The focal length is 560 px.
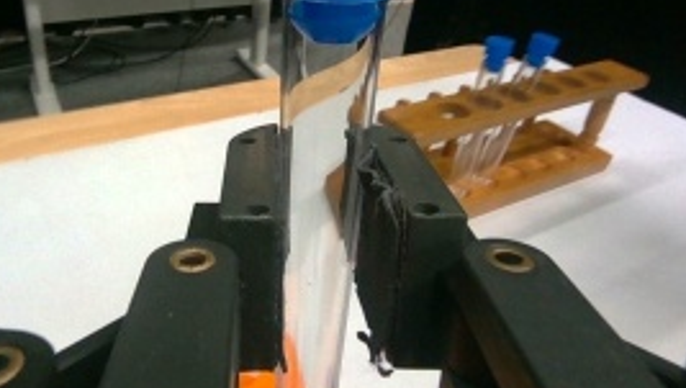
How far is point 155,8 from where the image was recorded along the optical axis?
1720 mm

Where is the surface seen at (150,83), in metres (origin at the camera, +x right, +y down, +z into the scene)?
(-0.664, -0.380, 1.836)

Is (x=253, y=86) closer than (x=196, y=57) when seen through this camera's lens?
Yes

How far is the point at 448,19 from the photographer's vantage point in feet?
5.148

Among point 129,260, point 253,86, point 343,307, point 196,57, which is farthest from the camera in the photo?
point 196,57

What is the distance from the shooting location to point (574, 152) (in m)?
0.490

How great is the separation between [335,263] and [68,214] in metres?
0.317

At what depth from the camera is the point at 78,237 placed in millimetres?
335

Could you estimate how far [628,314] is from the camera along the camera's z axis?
0.365 meters

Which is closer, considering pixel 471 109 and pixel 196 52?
pixel 471 109

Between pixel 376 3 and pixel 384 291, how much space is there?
4.0 centimetres

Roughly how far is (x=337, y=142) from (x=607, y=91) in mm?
411

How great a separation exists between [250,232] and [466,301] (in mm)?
30

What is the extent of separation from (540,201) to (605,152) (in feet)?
0.306

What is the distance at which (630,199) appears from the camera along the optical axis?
18.54 inches

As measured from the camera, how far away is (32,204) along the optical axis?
352 mm

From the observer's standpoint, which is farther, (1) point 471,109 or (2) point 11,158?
(2) point 11,158

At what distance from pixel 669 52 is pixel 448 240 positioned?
1.207 metres

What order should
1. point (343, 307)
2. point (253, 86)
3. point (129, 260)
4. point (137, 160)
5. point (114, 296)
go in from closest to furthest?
point (343, 307), point (114, 296), point (129, 260), point (137, 160), point (253, 86)

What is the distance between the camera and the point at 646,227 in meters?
0.443

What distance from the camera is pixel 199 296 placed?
0.064 m

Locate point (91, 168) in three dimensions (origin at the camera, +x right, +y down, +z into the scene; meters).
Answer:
(-0.187, -0.019, 0.393)

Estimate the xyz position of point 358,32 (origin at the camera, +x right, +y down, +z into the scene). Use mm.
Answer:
(2, -20, 67)
